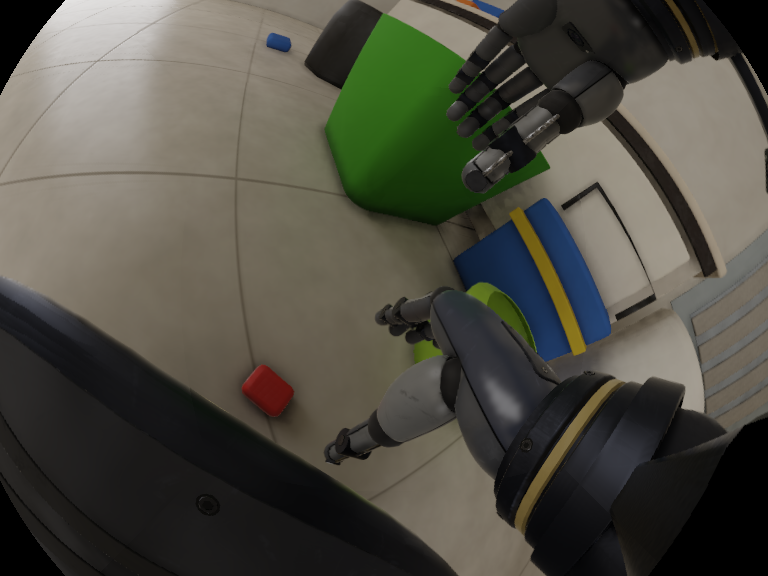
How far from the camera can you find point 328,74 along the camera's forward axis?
86.8cm

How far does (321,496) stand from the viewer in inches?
3.00

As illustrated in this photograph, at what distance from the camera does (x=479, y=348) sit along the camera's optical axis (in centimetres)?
8.9

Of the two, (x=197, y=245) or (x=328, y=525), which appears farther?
(x=197, y=245)

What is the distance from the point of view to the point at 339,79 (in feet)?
2.933

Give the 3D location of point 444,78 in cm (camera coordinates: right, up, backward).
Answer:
(9.7, 33.5, -31.1)

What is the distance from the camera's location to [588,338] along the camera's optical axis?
467 mm

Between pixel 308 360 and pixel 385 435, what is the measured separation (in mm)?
283

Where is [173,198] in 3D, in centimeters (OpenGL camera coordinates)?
(-35.4, 15.1, -31.6)

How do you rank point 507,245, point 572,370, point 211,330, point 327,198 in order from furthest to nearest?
point 572,370 → point 507,245 → point 327,198 → point 211,330

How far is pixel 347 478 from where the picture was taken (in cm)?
30.6

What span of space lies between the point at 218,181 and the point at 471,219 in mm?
878

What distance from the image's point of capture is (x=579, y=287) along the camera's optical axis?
1.593 feet

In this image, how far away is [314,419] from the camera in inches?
12.81

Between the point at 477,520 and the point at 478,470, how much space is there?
0.419 feet

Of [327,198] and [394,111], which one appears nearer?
[394,111]

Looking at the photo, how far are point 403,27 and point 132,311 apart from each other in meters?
0.705

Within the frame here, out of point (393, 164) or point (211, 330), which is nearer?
point (211, 330)

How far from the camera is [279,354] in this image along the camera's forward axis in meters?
0.340

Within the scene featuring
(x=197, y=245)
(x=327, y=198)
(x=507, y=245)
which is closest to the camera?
(x=197, y=245)

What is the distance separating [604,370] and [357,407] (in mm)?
738

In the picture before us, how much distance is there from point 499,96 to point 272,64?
1.108 m

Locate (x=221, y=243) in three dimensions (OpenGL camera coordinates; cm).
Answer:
(-25.7, 7.0, -35.0)
